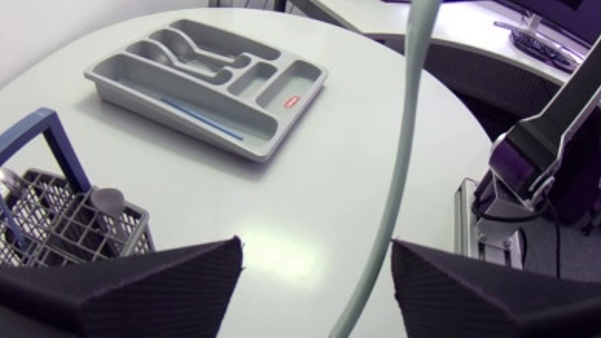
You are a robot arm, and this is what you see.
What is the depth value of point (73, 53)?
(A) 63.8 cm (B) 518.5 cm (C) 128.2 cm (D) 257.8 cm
A
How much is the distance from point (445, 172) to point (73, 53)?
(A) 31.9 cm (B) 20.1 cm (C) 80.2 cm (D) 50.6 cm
C
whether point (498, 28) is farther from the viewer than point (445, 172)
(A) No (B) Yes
B
